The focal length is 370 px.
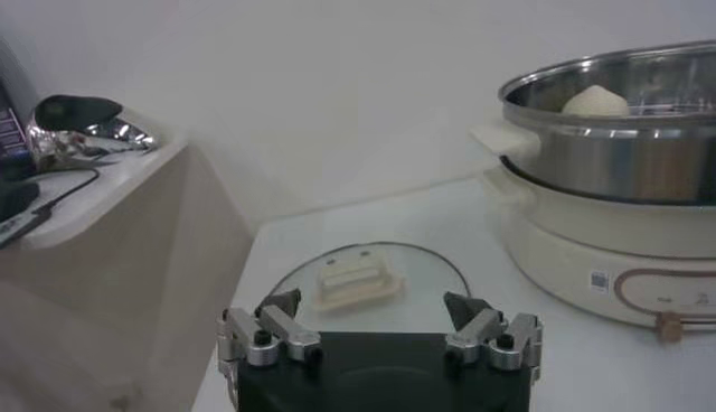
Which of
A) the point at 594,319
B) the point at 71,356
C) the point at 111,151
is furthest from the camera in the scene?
the point at 71,356

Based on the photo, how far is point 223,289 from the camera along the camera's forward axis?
819 millimetres

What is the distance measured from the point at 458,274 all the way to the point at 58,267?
82.2cm

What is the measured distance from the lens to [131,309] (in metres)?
0.829

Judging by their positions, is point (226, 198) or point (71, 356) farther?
point (71, 356)

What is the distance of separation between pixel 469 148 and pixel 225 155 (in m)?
0.466

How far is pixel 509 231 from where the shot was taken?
0.489 meters

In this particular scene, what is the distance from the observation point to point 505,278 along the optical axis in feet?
1.553

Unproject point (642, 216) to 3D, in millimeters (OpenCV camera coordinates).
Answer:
(238, 8, 306)

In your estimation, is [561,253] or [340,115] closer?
[561,253]

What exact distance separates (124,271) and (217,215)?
0.828 ft

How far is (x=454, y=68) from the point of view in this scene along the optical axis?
2.118ft

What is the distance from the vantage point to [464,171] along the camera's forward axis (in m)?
0.732

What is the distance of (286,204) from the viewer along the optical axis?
0.743m

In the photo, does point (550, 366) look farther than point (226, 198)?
No

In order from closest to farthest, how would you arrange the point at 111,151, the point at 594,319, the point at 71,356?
1. the point at 594,319
2. the point at 111,151
3. the point at 71,356

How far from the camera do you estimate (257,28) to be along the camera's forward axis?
0.603 metres

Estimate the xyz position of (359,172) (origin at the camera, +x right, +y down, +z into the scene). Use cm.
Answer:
(0.0, -6.7, 72.2)

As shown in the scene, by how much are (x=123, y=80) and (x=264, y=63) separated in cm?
24.5

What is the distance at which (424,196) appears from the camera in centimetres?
70.5

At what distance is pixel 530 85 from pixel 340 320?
38.0 centimetres

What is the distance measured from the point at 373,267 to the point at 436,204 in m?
0.258

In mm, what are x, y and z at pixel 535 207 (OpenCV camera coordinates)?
(185, 0, 386)
